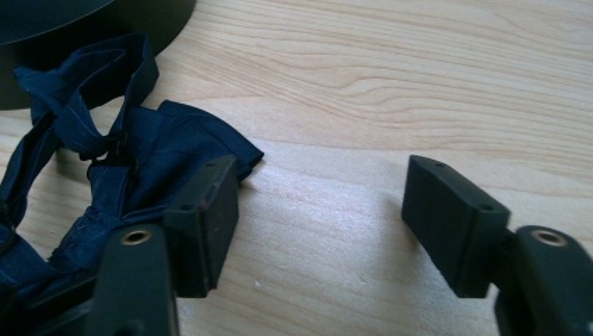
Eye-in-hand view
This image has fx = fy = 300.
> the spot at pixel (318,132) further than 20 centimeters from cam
Nope.
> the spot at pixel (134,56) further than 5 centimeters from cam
Yep.
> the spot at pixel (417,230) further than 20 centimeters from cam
Nope.
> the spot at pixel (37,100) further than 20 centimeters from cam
Nope.
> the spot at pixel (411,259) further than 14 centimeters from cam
Nope.
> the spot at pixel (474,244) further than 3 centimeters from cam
Yep.
